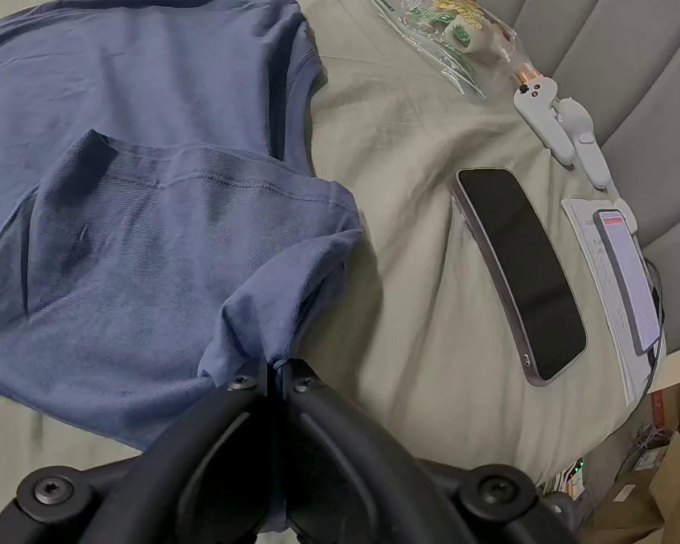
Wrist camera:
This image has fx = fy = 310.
<question>Camera distance of pixel <202, 166>, in centimetres? A rough figure will do. Write numbers in words.</question>
<answer>Fourteen centimetres</answer>
<question>distance from pixel <333, 218> to pixel <263, 140>, in centimetres? A rough figure will do. Write numbers in words.</question>
<answer>Seven centimetres</answer>
<question>Range to pixel <192, 153>, in centimetres? A rough figure will do. Write numbers in words.</question>
<answer>Fourteen centimetres</answer>
<question>Measure pixel <446, 279> to pixel <52, 441>, straight line. [centimetres] A rough figure will do. Write numbers in words.</question>
<answer>Twenty-two centimetres</answer>
<question>I want to know how far pixel <263, 140> is from the camera. [centimetres] A rough figure will do. Write numbers in words.</question>
<answer>Seventeen centimetres</answer>
